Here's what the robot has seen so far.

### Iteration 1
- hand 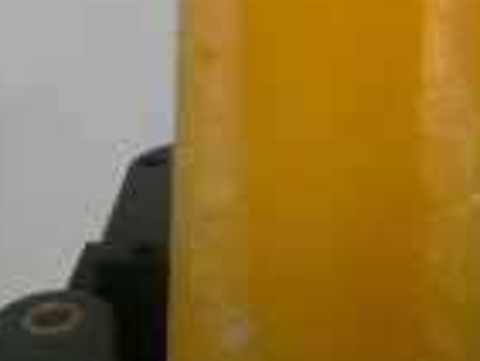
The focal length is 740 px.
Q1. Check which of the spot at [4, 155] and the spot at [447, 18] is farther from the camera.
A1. The spot at [4, 155] is the farther one.

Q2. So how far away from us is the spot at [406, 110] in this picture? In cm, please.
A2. It's roughly 7.6 cm from the lens.

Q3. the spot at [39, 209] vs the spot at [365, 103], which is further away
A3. The spot at [39, 209] is further.

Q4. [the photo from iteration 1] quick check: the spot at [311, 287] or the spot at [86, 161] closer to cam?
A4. I'd say the spot at [311, 287].


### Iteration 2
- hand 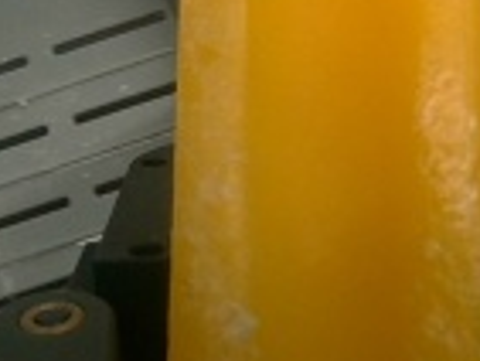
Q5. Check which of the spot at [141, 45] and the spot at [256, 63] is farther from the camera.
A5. I think the spot at [141, 45].

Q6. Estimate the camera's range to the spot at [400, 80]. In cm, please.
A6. About 7.6 cm.

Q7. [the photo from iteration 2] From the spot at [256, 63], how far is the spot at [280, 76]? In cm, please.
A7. Roughly 0.3 cm in a straight line.

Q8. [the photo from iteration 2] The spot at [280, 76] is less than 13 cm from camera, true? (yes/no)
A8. yes

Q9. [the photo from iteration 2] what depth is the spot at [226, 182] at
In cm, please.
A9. Its depth is about 7.5 cm.

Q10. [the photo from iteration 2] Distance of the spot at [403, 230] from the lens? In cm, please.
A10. Looks like 7.3 cm.

